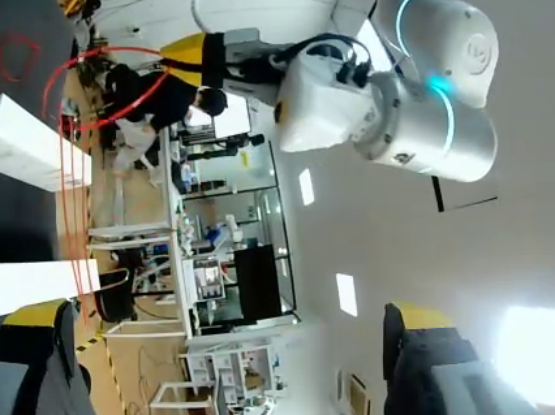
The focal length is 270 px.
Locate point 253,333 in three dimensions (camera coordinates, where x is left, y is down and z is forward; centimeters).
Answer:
(36.7, 233.0, 468.0)

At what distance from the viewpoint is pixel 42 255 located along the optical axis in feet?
1.26

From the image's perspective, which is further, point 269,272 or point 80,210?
point 269,272

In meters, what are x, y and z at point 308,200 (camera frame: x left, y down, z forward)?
(-0.563, -0.115, 5.028)

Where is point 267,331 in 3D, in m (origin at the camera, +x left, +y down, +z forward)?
(0.109, 2.277, 4.711)

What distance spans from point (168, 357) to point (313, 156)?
12.507ft

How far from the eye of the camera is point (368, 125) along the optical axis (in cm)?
24.3

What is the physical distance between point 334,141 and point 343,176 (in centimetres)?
333.3

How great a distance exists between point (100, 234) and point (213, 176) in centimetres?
392.6

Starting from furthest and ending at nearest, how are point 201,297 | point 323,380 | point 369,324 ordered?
1. point 323,380
2. point 369,324
3. point 201,297

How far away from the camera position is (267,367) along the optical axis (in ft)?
13.78

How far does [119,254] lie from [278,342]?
3.36 metres

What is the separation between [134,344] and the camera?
228.8cm

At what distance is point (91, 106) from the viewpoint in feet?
6.39

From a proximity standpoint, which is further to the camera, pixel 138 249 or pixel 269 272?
pixel 138 249

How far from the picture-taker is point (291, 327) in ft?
15.44

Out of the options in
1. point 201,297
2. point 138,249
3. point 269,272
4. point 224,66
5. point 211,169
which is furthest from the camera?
point 211,169

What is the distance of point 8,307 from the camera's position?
0.601 ft

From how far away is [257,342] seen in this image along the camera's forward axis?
14.872 ft

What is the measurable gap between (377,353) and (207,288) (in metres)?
2.25

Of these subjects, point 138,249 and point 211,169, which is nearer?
point 138,249

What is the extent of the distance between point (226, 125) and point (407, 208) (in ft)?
5.99

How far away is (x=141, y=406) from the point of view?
1965 millimetres
